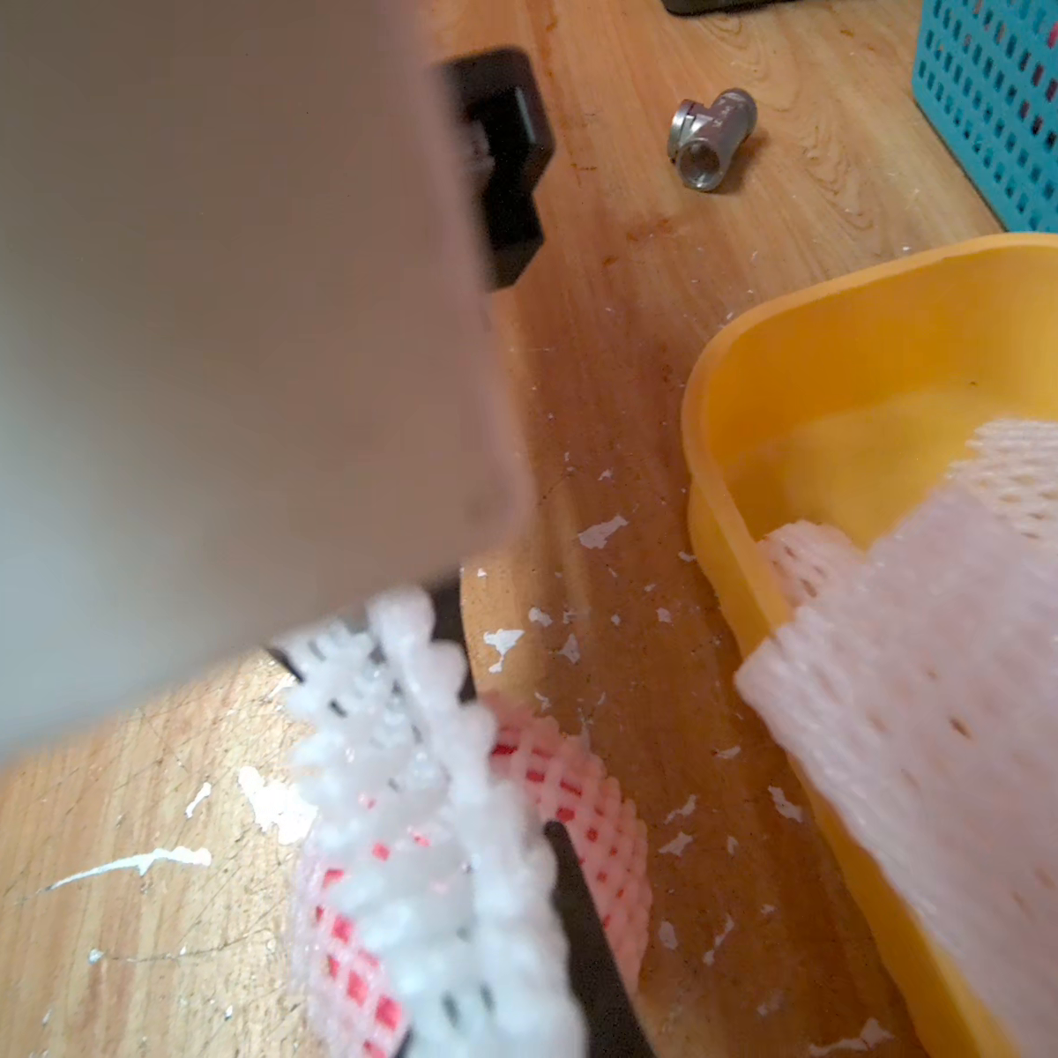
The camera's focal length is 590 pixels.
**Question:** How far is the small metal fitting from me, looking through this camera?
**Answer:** Around 32.6 cm

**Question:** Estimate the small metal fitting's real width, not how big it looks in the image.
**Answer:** Around 4.0 cm

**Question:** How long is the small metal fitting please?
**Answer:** Around 6.0 cm

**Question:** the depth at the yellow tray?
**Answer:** Around 23.8 cm

